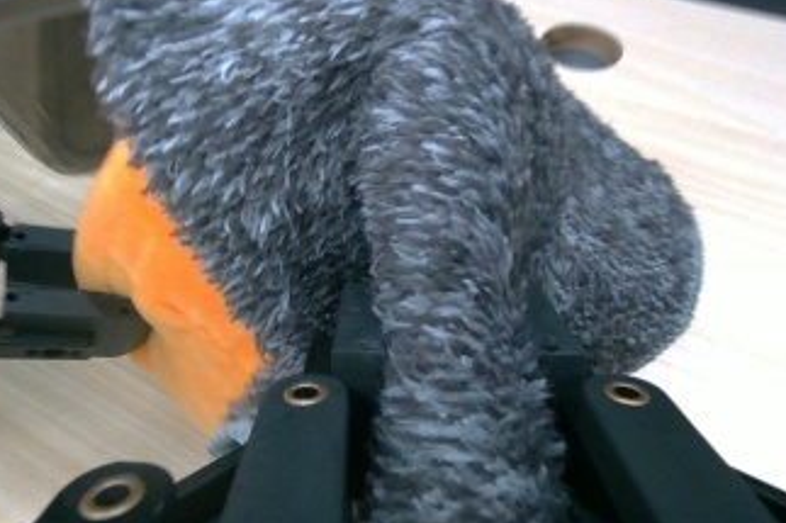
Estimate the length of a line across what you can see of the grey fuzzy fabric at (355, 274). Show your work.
Actual span ≈ 16.5 cm
Edges: (79, 274), (699, 274)
Span in pixels = 699 - 79 = 620 px
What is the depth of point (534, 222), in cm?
9.6
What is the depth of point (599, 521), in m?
0.065
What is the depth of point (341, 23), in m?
0.085
